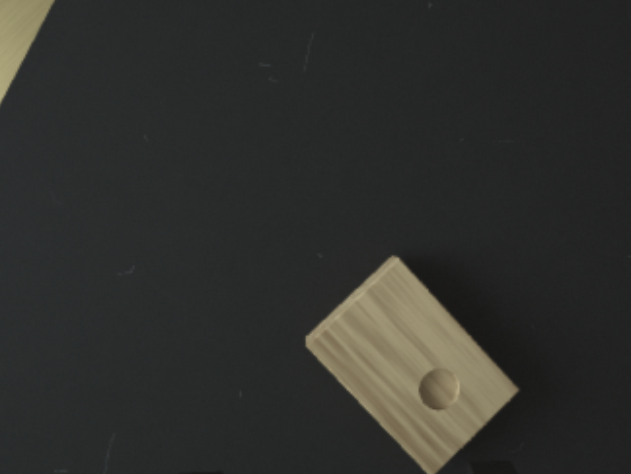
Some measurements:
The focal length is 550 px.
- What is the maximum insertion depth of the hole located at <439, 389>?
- About 3 mm
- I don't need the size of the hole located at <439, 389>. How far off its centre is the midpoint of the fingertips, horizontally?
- About 43 mm
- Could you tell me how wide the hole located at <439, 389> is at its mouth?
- About 17 mm
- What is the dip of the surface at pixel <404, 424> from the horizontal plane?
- About 0°
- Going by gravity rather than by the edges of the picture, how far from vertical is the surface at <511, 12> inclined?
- About 90°
